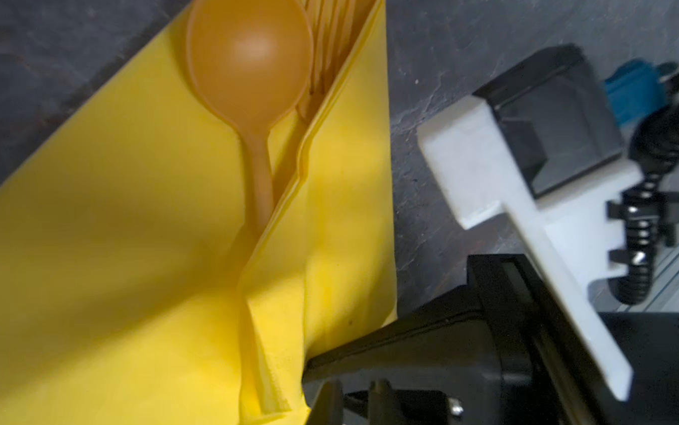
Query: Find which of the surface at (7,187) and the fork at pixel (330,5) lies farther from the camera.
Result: The fork at pixel (330,5)
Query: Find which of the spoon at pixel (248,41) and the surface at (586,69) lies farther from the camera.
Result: The spoon at pixel (248,41)
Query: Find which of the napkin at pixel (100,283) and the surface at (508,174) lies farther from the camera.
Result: The napkin at pixel (100,283)
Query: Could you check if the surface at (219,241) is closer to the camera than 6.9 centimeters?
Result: No
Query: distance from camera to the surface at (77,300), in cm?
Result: 10.5 centimeters
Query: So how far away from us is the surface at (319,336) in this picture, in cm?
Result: 14.6 centimeters
